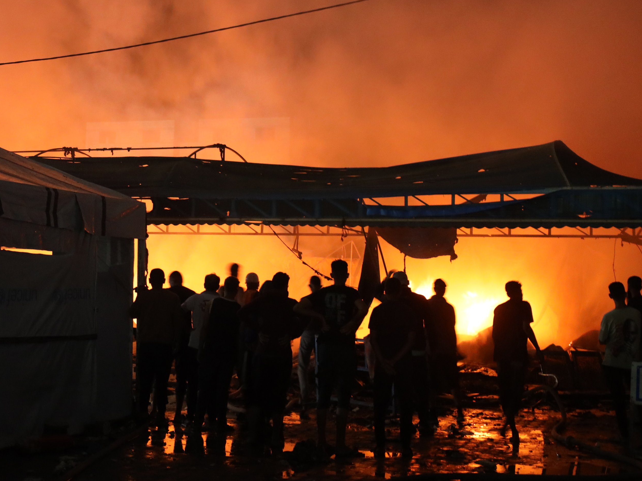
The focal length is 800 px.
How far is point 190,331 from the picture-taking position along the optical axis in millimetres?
10249

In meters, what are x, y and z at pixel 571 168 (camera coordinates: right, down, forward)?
(4.54, -1.32, 14.53)

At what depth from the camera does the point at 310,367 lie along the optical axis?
11371 mm

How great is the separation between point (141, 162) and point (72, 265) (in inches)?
310

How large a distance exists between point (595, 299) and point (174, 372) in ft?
42.7

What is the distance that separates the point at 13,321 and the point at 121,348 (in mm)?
1808

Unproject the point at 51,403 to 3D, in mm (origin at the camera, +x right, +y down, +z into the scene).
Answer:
(-2935, 1772, 8795)

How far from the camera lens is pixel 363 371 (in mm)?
13144

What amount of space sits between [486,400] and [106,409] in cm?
656

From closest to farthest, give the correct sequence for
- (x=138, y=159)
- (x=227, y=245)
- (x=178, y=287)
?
(x=178, y=287), (x=138, y=159), (x=227, y=245)

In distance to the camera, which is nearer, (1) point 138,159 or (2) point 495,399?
(2) point 495,399

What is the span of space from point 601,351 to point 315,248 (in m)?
13.3

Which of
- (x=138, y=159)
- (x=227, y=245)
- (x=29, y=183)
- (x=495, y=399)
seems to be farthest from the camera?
(x=227, y=245)

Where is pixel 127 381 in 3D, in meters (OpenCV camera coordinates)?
(-2.38, 1.73, 9.94)

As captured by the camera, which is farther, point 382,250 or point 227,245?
point 227,245

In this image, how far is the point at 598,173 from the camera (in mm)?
14582

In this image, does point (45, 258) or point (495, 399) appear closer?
point (45, 258)

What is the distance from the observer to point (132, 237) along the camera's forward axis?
10.1 m

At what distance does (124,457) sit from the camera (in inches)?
313

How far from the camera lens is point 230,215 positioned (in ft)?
53.2

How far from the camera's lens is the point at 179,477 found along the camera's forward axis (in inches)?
279

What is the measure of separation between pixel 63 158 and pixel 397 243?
811 centimetres

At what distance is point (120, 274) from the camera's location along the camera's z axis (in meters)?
10.0
